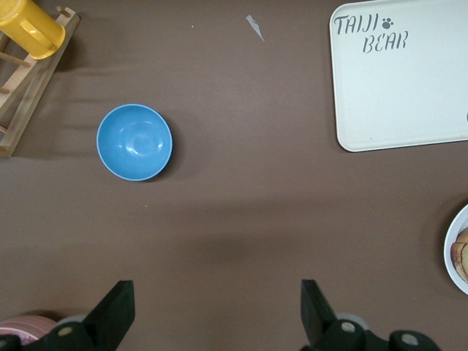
Question: which way does the blue bowl at (134, 140) need to move to get to the white plate at (457, 226)? left or right?
Answer: right

Question: What vertical direction in the picture is the white plate at (457, 226) from the blue bowl at (134, 140), up or down?
Answer: down

Question: Hey, quick question: would the blue bowl at (134, 140) be narrow enough for the gripper if the fingers open to 4 inches?
Answer: No

